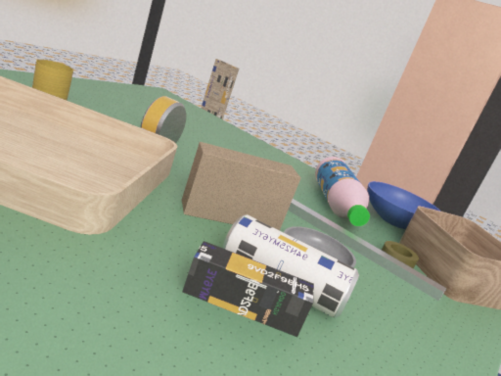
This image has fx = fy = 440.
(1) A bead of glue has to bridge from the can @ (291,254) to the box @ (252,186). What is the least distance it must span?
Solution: approx. 6cm
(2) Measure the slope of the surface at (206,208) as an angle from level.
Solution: approx. 90 degrees
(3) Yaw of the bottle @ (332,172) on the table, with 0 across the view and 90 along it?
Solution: approx. 87 degrees
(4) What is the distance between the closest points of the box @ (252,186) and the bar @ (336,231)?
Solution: approx. 6cm
